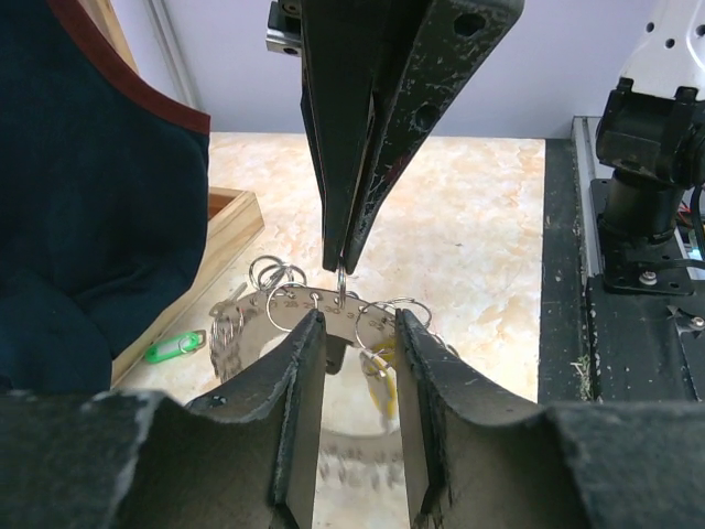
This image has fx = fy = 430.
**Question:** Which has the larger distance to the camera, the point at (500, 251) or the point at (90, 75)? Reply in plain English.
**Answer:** Of the point at (500, 251) and the point at (90, 75), the one with the larger depth is the point at (500, 251).

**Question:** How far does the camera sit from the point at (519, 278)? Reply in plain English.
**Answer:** From the viewpoint of this photo, the point at (519, 278) is 16.5 inches away.

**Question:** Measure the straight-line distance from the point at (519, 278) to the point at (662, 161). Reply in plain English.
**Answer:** The direct distance between the point at (519, 278) and the point at (662, 161) works out to 5.9 inches.

